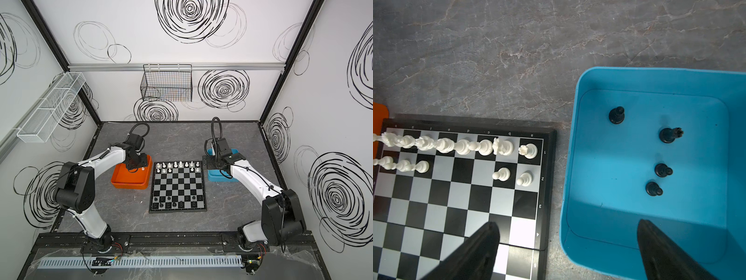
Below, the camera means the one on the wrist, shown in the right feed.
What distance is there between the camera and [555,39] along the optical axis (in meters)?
0.24

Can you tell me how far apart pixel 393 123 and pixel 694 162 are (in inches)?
17.00

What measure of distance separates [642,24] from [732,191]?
0.23 meters

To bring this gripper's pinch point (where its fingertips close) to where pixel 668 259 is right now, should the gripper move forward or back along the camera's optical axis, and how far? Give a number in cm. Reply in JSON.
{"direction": "back", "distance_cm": 3.0}

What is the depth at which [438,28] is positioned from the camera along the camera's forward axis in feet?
0.92

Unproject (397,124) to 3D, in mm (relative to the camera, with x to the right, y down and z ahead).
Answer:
(-248, -22, 254)

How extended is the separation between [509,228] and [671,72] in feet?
0.81

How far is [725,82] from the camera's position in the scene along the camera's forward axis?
0.492 feet

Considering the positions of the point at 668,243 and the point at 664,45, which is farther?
the point at 664,45

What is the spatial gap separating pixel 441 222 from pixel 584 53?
0.29 meters

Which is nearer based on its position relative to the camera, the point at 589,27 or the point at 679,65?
the point at 679,65

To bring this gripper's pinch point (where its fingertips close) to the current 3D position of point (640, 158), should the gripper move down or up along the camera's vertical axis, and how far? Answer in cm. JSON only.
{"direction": "up", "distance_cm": 2.8}

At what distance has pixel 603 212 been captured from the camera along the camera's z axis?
7.66 inches

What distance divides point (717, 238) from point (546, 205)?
0.20 meters

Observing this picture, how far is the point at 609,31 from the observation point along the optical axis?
222 mm

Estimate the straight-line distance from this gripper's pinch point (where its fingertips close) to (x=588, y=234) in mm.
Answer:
122

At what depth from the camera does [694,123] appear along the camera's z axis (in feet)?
0.61

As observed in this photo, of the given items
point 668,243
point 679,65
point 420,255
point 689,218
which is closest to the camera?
point 668,243

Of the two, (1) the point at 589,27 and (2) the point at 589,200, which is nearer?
(2) the point at 589,200

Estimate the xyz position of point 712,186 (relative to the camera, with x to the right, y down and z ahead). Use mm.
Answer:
(179, 51, 175)

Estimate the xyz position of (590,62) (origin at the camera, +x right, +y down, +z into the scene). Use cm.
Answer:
(4.5, -10.3, 22.2)

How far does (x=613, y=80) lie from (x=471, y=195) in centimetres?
22.9

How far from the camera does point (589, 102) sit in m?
0.21

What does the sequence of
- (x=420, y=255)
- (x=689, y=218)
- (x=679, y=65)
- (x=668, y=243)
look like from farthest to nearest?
(x=420, y=255) → (x=679, y=65) → (x=689, y=218) → (x=668, y=243)

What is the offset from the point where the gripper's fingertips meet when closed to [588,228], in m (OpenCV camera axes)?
(0.033, 0.054, 0.101)

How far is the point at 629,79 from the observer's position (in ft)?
0.57

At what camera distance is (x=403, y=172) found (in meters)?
0.24
